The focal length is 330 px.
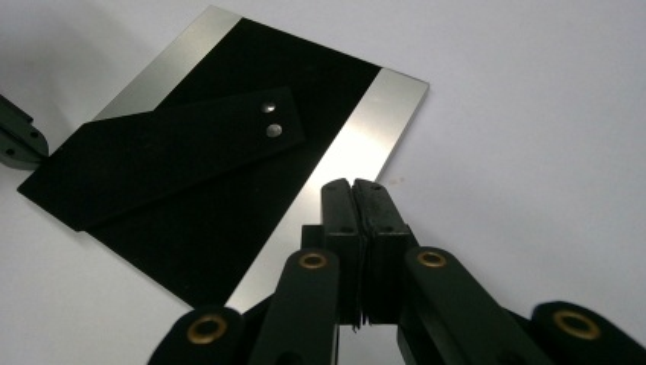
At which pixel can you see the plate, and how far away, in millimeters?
(229, 228), 157 millimeters

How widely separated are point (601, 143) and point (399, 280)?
0.164 metres

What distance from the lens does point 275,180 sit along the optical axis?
0.548 feet

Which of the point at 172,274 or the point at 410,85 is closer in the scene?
the point at 172,274

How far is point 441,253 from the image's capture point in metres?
0.073

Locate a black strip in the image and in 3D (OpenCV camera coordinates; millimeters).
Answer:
[179, 152], at (-75, -15, 174)

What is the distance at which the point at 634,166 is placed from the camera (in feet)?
0.538

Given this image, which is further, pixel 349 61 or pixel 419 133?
pixel 349 61

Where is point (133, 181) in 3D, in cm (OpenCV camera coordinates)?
(-9.6, 0.0, 16.7)

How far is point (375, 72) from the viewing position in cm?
19.5

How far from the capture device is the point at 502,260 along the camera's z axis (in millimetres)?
147

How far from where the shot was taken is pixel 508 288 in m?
0.142

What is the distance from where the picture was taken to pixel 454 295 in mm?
59

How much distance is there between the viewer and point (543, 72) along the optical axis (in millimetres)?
191

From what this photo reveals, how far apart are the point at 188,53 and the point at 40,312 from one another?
0.160 meters

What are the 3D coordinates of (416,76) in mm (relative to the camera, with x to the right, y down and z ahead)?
(55, -62, 194)

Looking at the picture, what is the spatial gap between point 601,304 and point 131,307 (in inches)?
7.96

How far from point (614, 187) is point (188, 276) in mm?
206

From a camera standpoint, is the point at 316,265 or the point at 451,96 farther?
the point at 451,96
